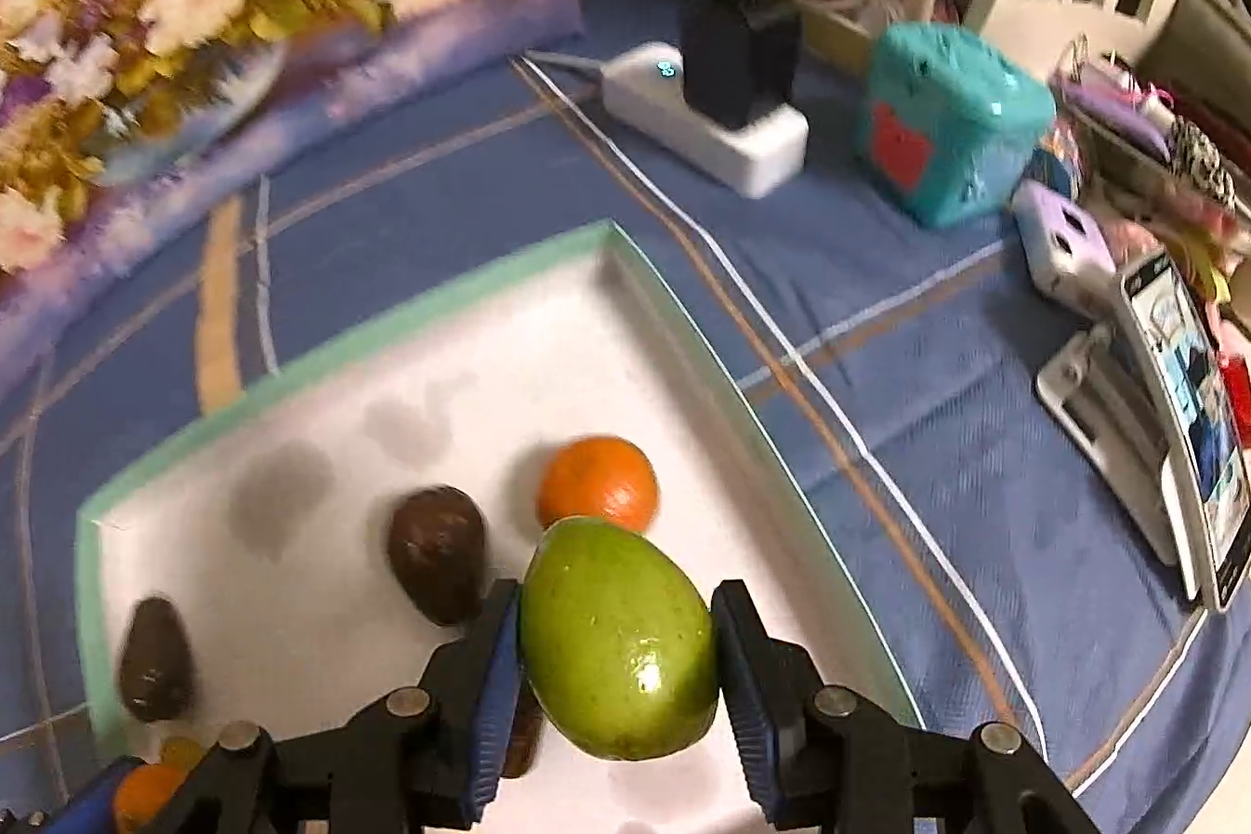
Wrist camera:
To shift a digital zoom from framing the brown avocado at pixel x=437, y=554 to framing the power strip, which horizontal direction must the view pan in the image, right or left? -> right
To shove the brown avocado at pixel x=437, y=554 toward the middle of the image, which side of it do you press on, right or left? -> left
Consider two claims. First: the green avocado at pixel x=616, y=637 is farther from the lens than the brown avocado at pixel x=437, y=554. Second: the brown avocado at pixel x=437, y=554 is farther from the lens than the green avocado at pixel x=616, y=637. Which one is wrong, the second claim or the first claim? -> the first claim
